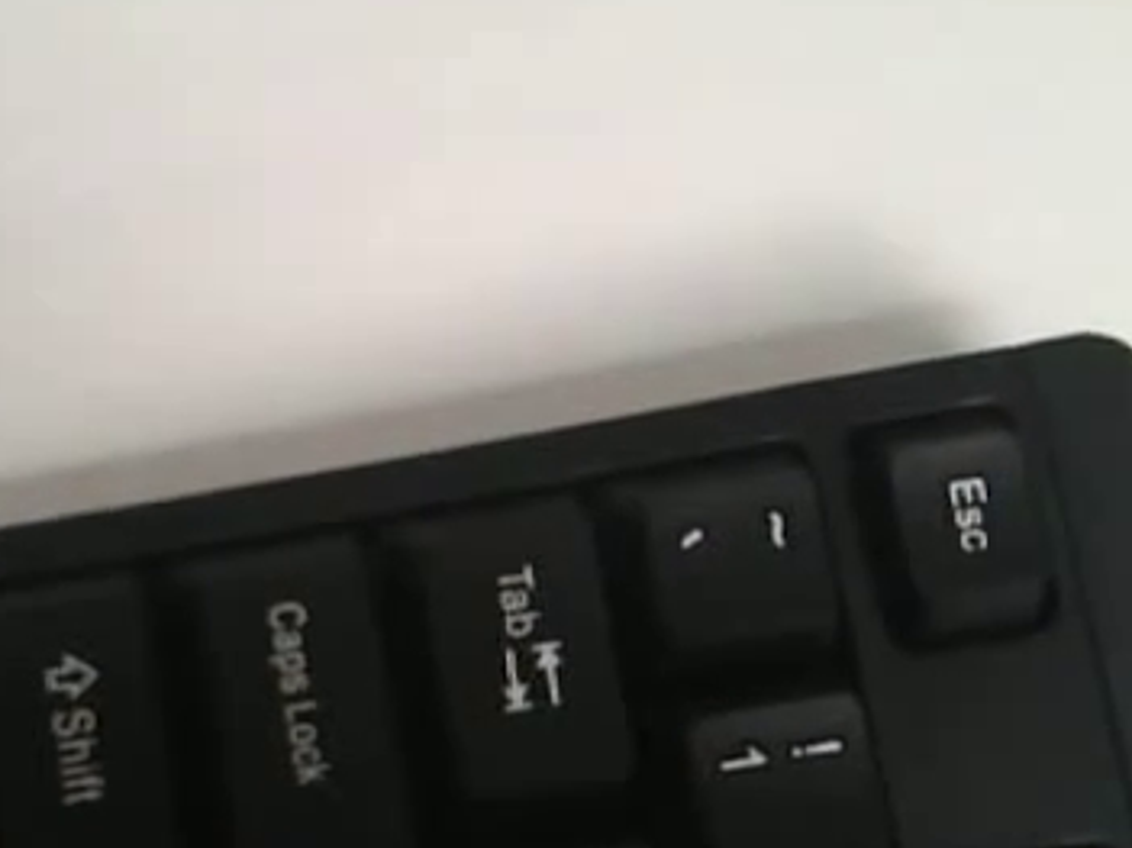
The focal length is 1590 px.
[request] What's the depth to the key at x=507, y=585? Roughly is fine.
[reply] 13cm.
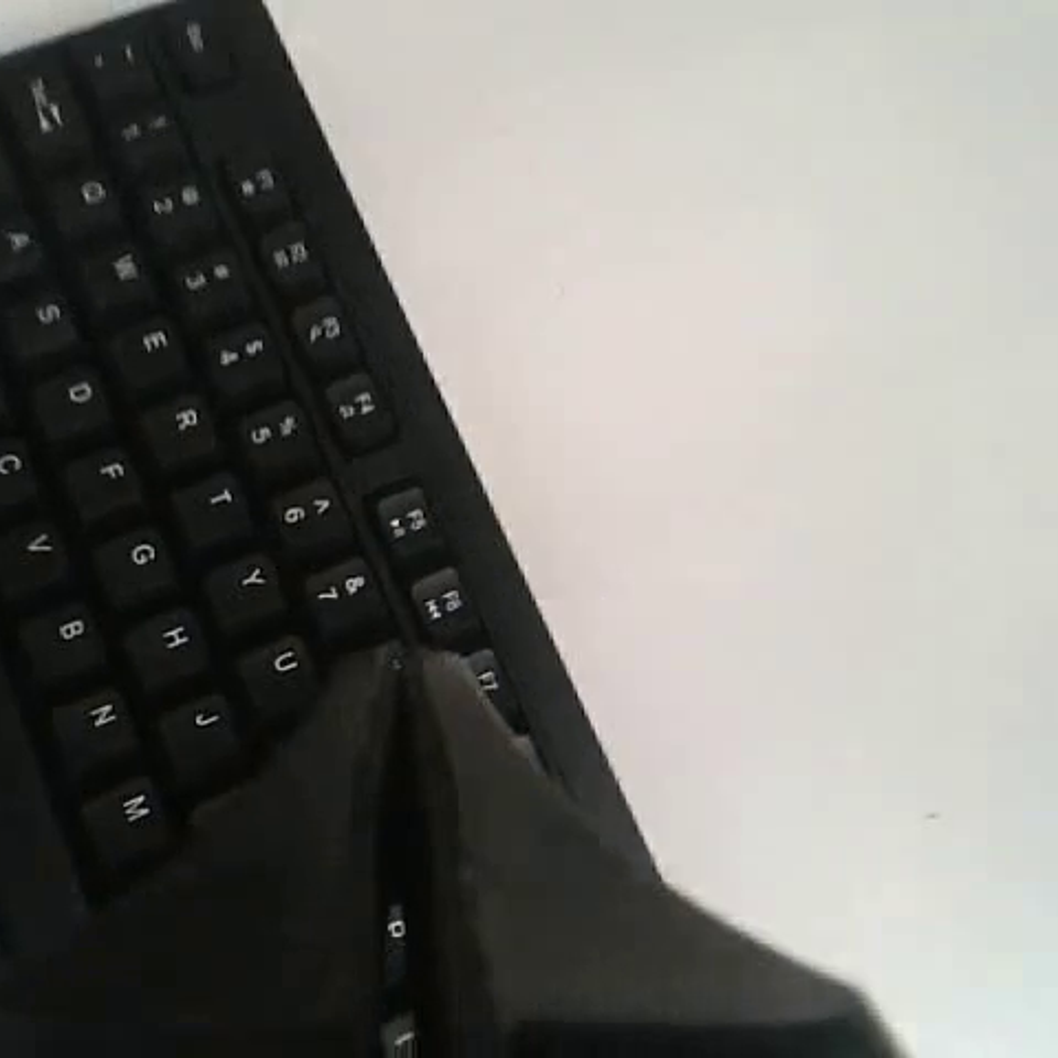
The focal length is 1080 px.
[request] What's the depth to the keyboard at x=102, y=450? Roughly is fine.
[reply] 23cm.
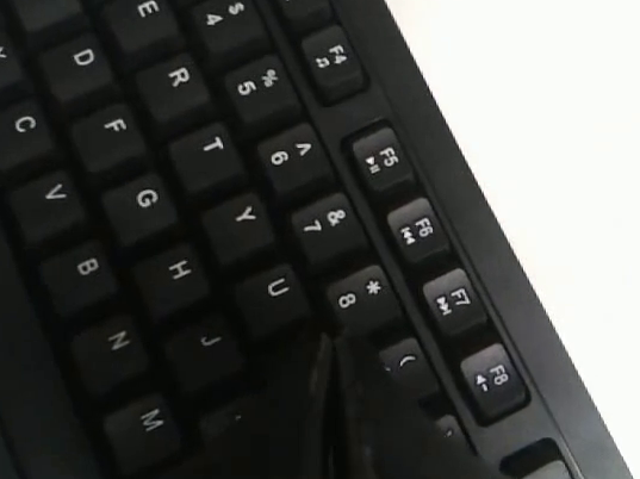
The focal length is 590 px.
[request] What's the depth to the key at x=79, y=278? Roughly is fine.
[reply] 14cm.
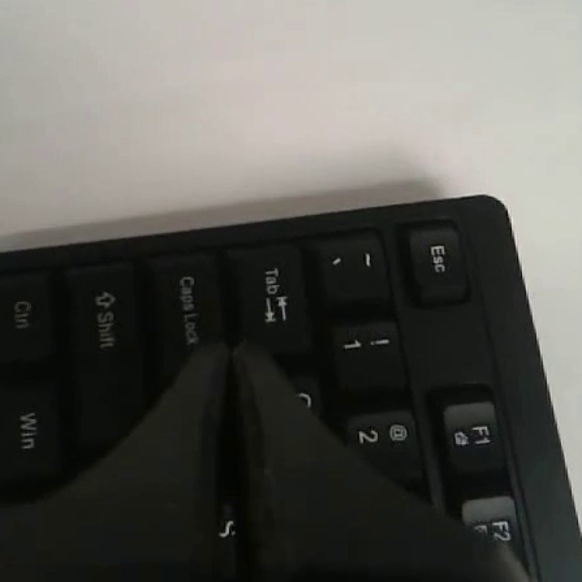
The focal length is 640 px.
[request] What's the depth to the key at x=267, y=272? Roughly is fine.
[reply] 15cm.
